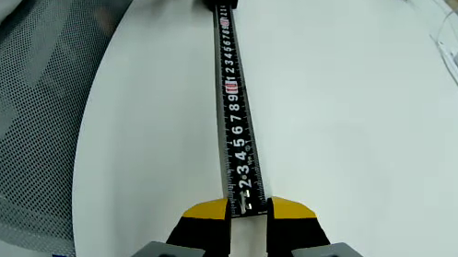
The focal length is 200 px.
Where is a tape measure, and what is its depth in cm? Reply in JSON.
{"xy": [245, 196], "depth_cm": 11.4}
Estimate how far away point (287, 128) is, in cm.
15.6
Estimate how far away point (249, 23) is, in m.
0.225
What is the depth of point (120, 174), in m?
0.131
